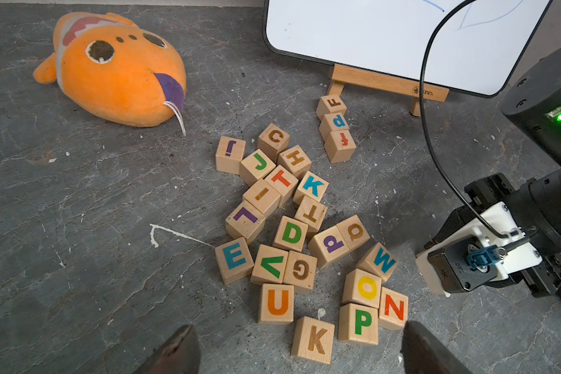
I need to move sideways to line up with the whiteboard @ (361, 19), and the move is 8.4 centimeters right.
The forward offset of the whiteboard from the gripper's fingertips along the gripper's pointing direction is 35.4 centimeters.
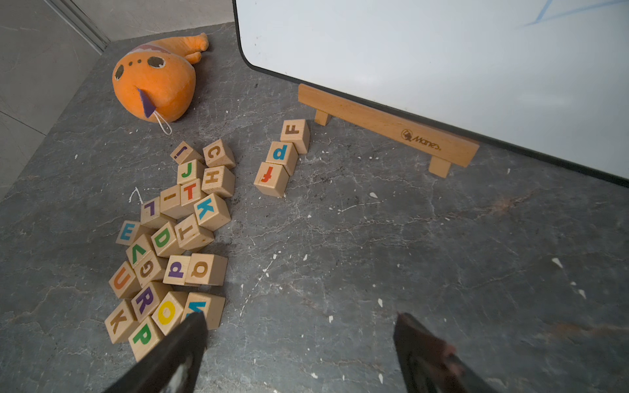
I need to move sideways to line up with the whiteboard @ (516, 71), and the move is 15.4 centimeters right.
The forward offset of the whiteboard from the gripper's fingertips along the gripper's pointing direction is 12.1 centimeters.
